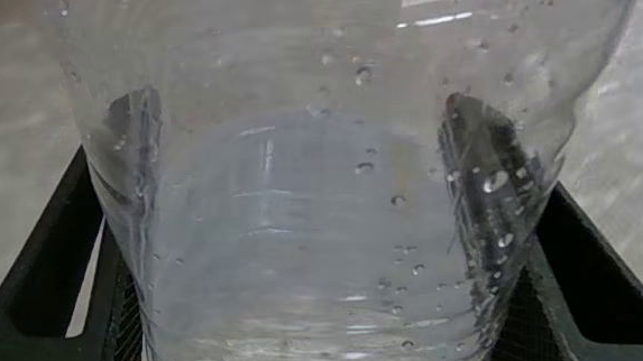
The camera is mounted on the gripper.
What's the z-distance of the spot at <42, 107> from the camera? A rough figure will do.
That's 53 centimeters.
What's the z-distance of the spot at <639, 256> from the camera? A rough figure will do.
That's 46 centimeters.
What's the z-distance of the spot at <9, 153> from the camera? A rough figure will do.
That's 48 centimeters.
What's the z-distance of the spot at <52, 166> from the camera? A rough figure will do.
That's 47 centimeters.
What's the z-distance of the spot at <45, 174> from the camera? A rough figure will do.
That's 47 centimeters.
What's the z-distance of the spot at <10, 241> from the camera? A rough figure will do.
That's 42 centimeters.
